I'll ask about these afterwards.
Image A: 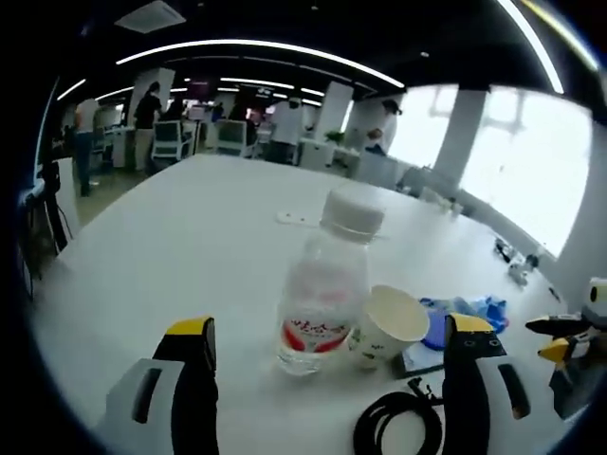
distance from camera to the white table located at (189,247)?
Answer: approx. 27.7cm
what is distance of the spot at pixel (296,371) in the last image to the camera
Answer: approx. 16.1cm
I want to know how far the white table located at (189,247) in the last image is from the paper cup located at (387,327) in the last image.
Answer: approx. 30.5cm
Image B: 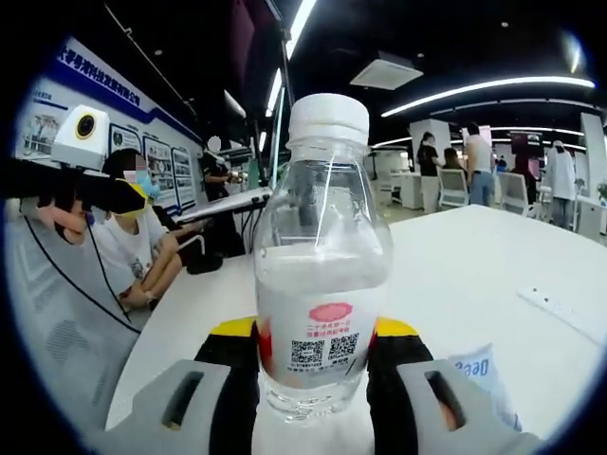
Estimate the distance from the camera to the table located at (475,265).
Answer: approx. 28.2cm
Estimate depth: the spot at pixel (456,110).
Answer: approx. 371.8cm
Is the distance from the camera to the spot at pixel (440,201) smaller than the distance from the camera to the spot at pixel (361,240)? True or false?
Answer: false
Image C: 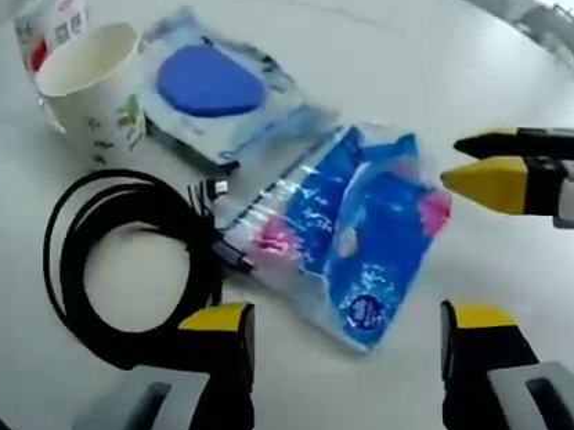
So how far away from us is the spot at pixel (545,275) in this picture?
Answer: approx. 18.4cm
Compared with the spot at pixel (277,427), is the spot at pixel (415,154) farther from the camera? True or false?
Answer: true
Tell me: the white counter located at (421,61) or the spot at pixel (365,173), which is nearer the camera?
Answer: the spot at pixel (365,173)
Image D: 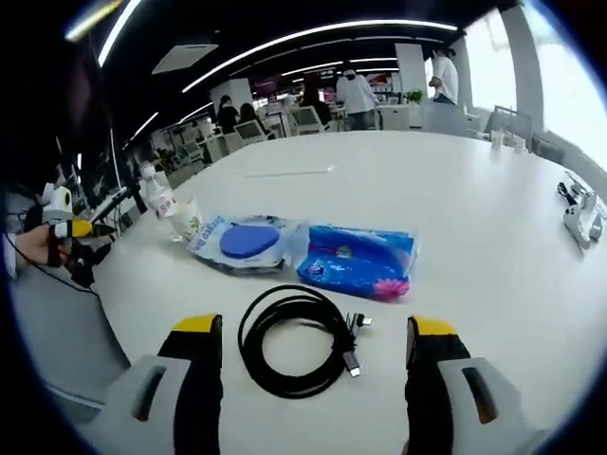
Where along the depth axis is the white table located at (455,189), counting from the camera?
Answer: approx. 33.6cm
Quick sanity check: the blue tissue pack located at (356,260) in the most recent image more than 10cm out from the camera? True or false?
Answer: true
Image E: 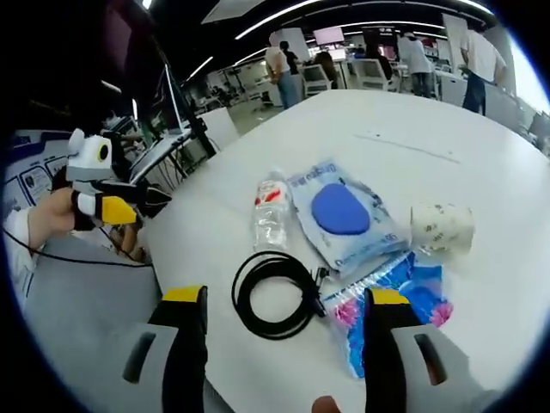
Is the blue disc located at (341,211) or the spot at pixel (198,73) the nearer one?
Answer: the blue disc located at (341,211)
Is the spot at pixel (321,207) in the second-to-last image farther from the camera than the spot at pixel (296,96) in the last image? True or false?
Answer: false
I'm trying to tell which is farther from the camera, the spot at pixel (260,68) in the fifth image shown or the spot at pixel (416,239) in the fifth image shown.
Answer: the spot at pixel (260,68) in the fifth image shown
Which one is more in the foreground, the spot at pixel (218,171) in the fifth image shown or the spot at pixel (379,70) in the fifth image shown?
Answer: the spot at pixel (218,171) in the fifth image shown
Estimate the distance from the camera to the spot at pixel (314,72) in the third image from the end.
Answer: approx. 26.2cm
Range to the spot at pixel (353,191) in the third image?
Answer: approx. 16.8cm
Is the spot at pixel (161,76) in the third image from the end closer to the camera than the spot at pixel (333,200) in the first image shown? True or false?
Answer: false
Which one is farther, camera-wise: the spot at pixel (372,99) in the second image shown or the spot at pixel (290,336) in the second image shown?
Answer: the spot at pixel (372,99) in the second image shown
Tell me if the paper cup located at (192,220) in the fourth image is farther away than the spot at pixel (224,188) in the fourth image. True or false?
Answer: false
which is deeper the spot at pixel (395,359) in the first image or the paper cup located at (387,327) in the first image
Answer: the spot at pixel (395,359) in the first image
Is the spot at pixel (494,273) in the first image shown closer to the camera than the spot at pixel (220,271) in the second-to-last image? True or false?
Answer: false
